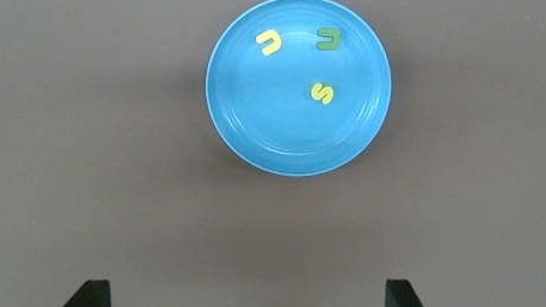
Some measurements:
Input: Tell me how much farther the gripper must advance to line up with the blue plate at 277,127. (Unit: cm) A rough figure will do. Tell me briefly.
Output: Looks like 36 centimeters.
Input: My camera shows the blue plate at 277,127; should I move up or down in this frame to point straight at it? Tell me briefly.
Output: In the picture, up.
